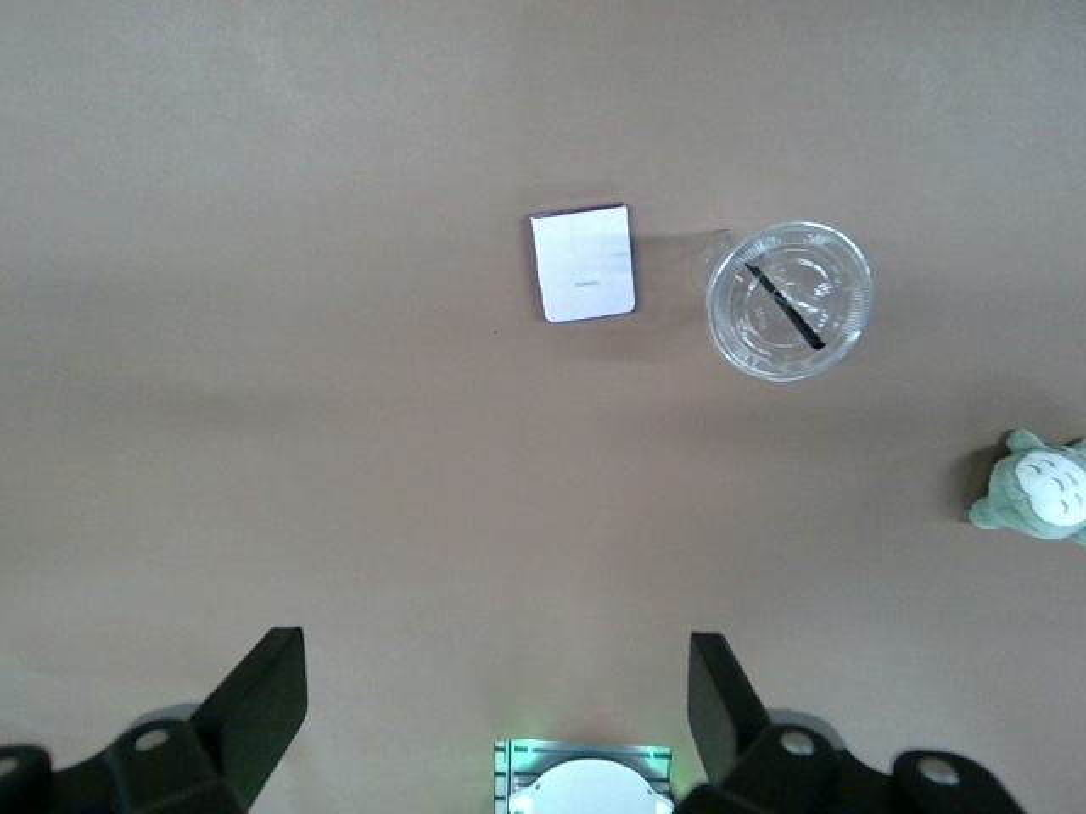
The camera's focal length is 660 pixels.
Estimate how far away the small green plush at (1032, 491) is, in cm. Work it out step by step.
Physical size ~ 8.1 cm
Edges: (1026, 533), (1041, 440)
Apparent size = sqrt((1041 - 1026)**2 + (533 - 440)**2) = 94 px
Depth = focal length * physical size / apparent size = 660 * 8.1 / 94 = 56.9 cm
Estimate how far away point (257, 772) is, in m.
0.125
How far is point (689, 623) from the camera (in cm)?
66.1
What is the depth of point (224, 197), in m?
0.522
